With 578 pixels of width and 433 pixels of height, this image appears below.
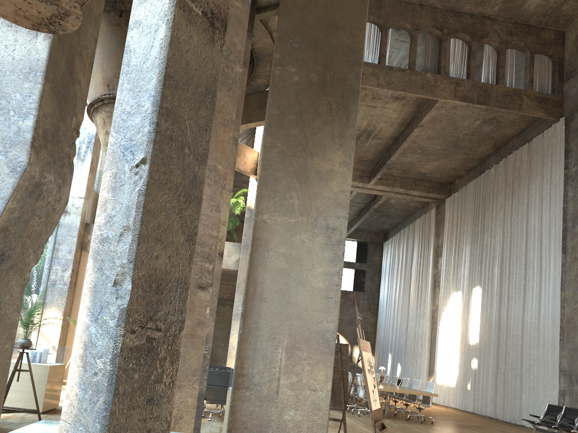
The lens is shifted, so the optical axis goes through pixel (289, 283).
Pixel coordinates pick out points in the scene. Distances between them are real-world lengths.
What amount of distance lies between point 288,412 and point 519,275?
11998mm

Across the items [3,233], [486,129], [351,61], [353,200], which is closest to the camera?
[3,233]

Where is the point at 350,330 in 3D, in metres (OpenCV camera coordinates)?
(3.67, 2.83, 29.69)

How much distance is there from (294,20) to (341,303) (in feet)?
80.1

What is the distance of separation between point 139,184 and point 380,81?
1313cm

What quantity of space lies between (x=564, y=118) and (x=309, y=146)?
11.3 meters

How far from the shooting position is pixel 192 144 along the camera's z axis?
7.00ft

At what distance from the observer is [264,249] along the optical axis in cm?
564

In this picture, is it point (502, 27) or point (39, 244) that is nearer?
point (39, 244)

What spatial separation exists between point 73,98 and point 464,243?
16.0 metres

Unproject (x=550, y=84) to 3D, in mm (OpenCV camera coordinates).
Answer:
(7736, -5880, 14667)

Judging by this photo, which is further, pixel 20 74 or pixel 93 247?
pixel 20 74

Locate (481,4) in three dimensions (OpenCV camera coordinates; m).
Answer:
(5.39, -7.82, 13.91)

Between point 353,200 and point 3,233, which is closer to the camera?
point 3,233

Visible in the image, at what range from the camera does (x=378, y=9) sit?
1394 cm

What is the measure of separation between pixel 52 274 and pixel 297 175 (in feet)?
27.9

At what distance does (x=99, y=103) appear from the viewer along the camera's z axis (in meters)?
7.81

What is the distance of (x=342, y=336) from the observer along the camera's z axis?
97.1 ft

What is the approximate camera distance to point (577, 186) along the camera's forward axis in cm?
1316

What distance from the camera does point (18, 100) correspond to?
531 cm

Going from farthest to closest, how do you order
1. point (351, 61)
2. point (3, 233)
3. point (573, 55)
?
point (573, 55), point (351, 61), point (3, 233)

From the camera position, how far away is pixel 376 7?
13943 millimetres

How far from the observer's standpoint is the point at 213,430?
765cm
